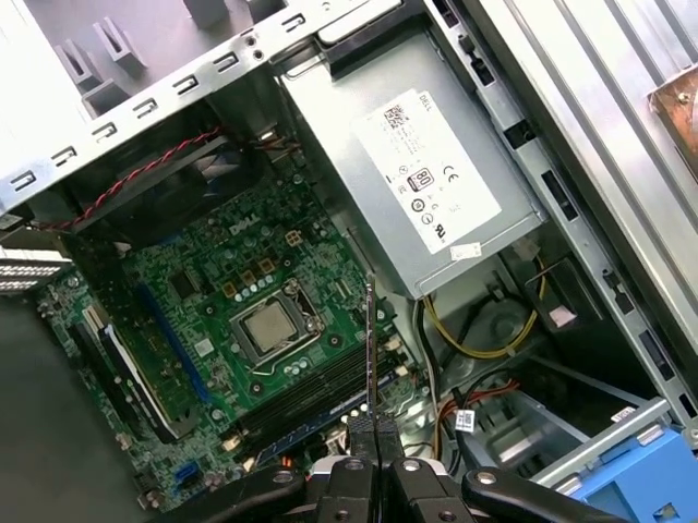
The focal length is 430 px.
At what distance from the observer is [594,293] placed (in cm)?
21.6

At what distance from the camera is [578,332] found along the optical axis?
28.3cm

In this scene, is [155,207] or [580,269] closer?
[580,269]

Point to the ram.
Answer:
(371, 349)

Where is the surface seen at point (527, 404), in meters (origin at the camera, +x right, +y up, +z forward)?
(0.125, -0.096, 0.299)

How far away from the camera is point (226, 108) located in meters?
0.230

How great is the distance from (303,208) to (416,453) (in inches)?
8.98

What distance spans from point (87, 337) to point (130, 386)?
0.097 meters

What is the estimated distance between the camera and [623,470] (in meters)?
0.205

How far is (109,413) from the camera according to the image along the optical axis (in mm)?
351

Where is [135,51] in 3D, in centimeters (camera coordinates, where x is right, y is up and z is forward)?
(-17.8, 18.1, 36.1)

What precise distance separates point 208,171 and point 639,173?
36.6 centimetres

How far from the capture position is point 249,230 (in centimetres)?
35.8

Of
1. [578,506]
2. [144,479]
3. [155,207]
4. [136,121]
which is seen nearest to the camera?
[578,506]

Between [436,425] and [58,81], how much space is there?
0.425m

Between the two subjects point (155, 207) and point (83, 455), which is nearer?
point (155, 207)

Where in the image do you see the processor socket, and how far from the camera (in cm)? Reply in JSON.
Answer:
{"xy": [273, 327], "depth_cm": 35.0}

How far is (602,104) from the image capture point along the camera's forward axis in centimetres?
38.0

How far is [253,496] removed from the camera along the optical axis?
0.320 ft
